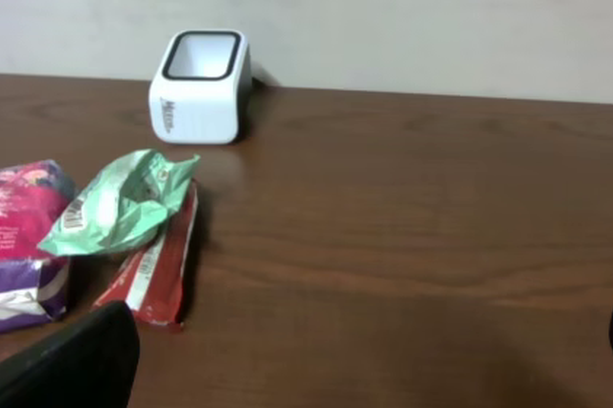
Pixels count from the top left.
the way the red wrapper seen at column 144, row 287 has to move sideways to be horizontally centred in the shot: right.
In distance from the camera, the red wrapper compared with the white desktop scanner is closer.
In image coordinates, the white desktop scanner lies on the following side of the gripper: left.
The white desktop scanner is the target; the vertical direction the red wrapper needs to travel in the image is up.
